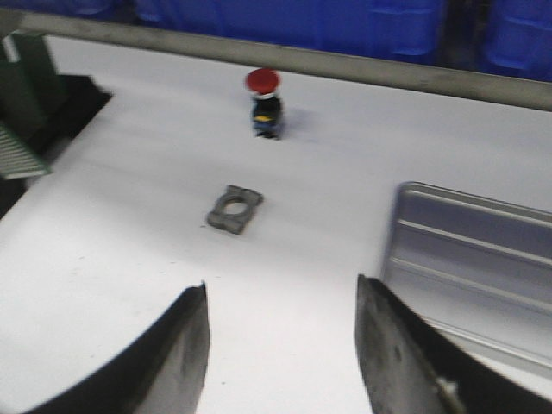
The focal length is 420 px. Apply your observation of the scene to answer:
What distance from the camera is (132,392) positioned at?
68mm

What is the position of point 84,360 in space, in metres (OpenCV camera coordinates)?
(-0.158, 0.137, 0.358)

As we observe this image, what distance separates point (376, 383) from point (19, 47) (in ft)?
1.901

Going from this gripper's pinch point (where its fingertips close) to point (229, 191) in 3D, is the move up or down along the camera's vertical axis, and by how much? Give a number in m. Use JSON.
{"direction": "up", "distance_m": 0.038}

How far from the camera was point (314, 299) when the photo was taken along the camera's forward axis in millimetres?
376

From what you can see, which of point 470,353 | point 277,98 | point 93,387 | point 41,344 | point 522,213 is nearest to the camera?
point 93,387

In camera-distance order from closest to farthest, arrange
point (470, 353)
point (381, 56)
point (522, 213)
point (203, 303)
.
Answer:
point (203, 303) < point (470, 353) < point (522, 213) < point (381, 56)

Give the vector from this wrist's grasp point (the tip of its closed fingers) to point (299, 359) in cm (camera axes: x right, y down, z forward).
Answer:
(1.8, 9.9, 22.9)

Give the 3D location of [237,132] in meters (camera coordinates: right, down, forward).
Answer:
(-0.043, -0.079, 0.516)

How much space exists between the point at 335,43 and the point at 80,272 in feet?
1.300

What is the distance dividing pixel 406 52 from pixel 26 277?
1.581 ft

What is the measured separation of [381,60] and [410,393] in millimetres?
506

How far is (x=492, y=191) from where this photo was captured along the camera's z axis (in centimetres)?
43.2

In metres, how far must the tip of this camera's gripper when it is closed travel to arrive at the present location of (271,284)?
0.276

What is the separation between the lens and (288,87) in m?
0.563

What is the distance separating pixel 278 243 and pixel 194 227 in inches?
3.51

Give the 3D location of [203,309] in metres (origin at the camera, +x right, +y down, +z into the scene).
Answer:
(-0.017, 0.027, 0.104)

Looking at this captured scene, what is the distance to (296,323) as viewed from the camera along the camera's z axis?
364 millimetres

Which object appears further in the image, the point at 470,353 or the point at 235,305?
the point at 235,305

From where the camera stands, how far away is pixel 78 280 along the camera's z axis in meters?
0.407

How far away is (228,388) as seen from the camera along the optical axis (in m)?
0.336

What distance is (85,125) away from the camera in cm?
54.8

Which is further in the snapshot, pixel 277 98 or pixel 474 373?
pixel 277 98

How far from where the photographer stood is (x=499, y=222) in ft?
1.337

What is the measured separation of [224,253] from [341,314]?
125 mm

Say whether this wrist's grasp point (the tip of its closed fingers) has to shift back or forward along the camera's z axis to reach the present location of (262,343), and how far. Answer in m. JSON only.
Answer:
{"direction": "forward", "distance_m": 0.239}

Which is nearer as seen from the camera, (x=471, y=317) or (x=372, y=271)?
(x=471, y=317)
